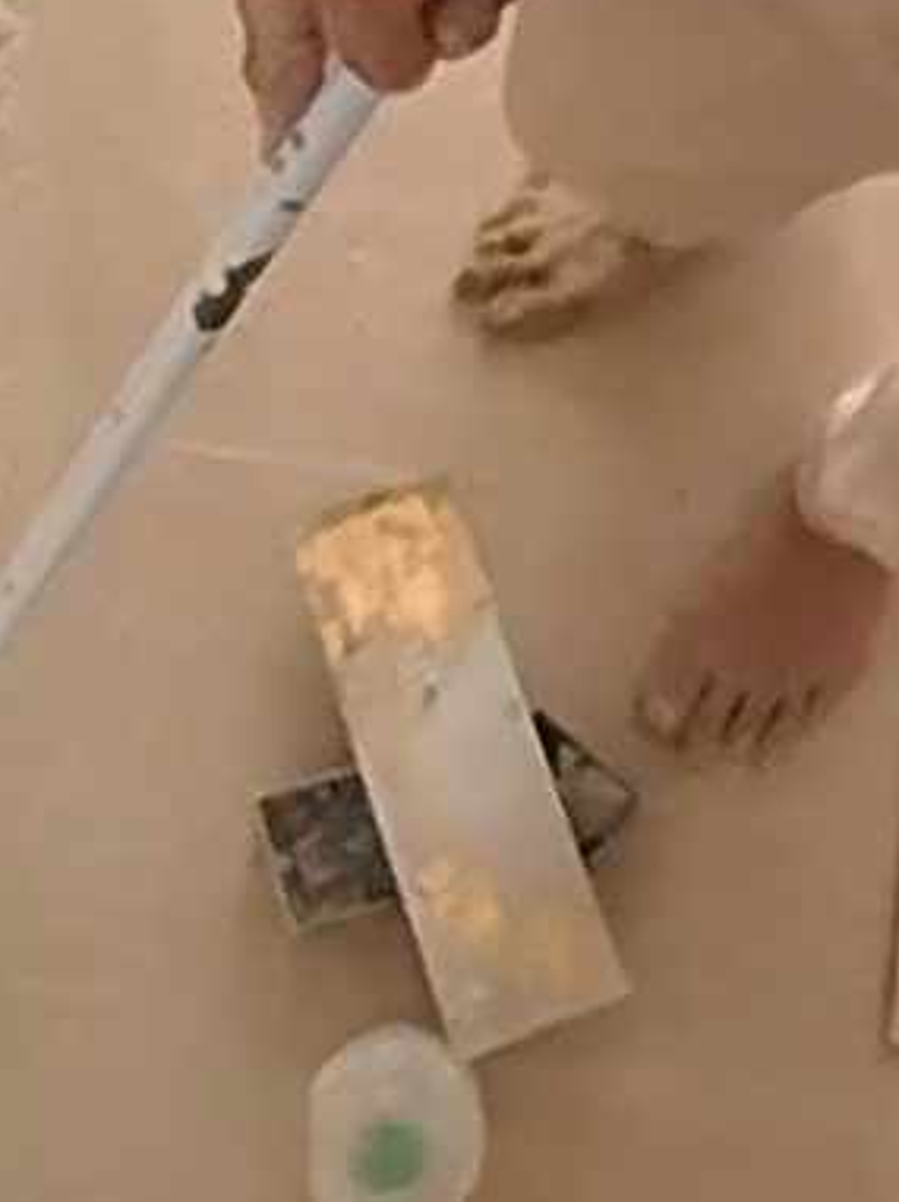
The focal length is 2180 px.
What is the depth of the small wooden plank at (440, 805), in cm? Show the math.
Opposite edges: (359, 499), (544, 1031)
Physical size ≈ 28.4 cm
Apparent size = √((544 - 359)² + (1031 - 499)²) = 563 px
Depth = focal length · physical size / apparent size = 2180 · 28.4 / 563 = 110.0 cm
